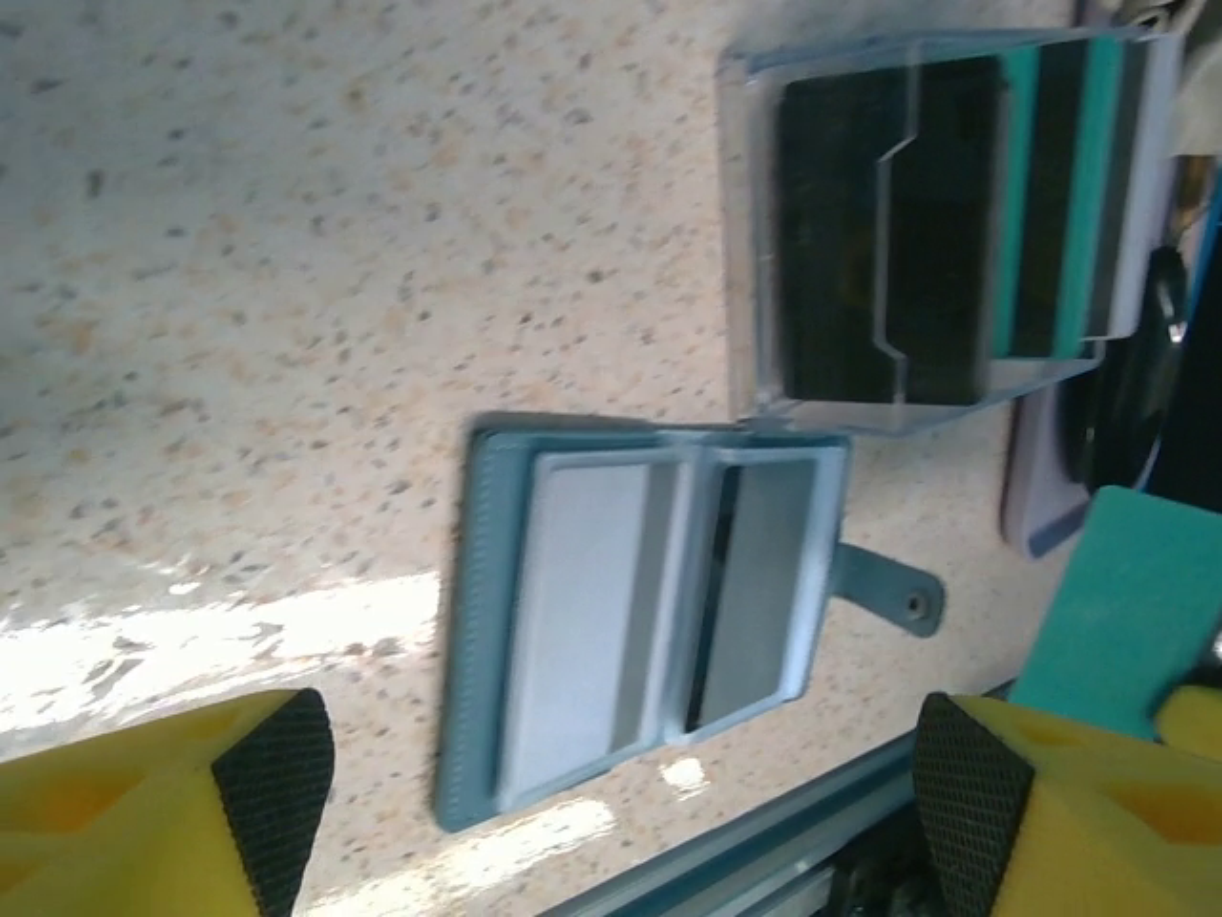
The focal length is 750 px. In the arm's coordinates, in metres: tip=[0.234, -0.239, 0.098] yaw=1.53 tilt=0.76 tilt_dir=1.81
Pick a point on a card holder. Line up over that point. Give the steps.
Card holder: at (650, 595)
Going straight down, the gripper lands at: (339, 533)
Offset right in the image ≈ 0.082 m
Offset up in the image ≈ -0.037 m
Image right, in the arm's axes = (cos(yaw), sin(yaw)) = (cos(1.53), sin(1.53)) = (0.041, 0.999)
Image up, in the arm's axes = (-sin(yaw), cos(yaw)) = (-0.999, 0.041)
Move = offset right × image right + offset up × image up = 0.082 × (0.041, 0.999) + (-0.037) × (-0.999, 0.041) = (0.040, 0.080) m
Goal = tip + move = (0.234, -0.239) + (0.040, 0.080) = (0.274, -0.159) m
Distance to move = √(0.040² + 0.080²) = 0.089 m
Already lined up (within 0.02 m)? 0.089 ≥ 0.02, so no
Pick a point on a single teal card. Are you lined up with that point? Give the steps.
Single teal card: at (1125, 612)
Going straight down, the gripper lands at: (339, 533)
Offset right in the image ≈ 0.162 m
Offset up in the image ≈ -0.034 m
Image right, in the arm's axes = (cos(yaw), sin(yaw)) = (cos(1.53), sin(1.53)) = (0.041, 0.999)
Image up, in the arm's axes = (-sin(yaw), cos(yaw)) = (-0.999, 0.041)
Move = offset right × image right + offset up × image up = 0.162 × (0.041, 0.999) + (-0.034) × (-0.999, 0.041) = (0.041, 0.160) m
Goal = tip + move = (0.234, -0.239) + (0.041, 0.160) = (0.275, -0.079) m
Distance to move = √(0.041² + 0.160²) = 0.165 m
Lined up (within 0.02 m)? 0.165 ≥ 0.02, so no
